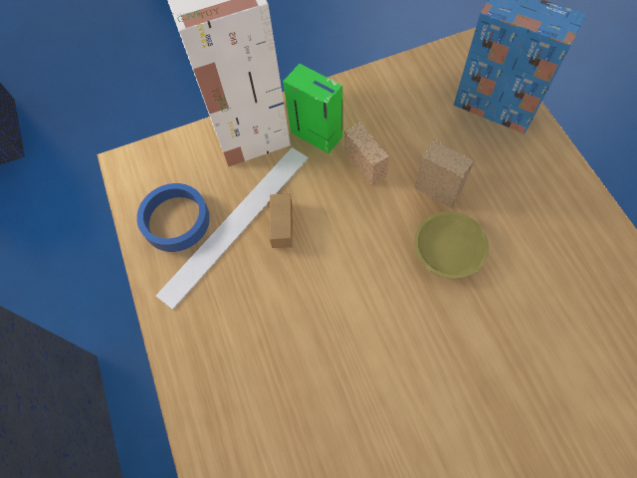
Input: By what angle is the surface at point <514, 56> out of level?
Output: 90°
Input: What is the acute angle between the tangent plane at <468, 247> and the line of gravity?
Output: 90°
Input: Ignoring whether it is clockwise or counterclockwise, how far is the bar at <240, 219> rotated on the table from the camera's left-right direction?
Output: 53°
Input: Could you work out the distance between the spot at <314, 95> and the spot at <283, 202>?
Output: 0.14 meters
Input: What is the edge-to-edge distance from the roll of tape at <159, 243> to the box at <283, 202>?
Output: 0.09 meters
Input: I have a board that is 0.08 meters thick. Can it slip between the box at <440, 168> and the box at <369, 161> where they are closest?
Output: No
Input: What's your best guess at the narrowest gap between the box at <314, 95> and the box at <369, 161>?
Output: 0.02 meters
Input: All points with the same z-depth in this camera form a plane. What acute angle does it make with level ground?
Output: 25°
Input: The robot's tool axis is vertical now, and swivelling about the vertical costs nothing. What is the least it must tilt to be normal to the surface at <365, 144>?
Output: 1°
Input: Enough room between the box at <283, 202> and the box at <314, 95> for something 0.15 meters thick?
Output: No
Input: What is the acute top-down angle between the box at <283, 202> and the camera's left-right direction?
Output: 88°
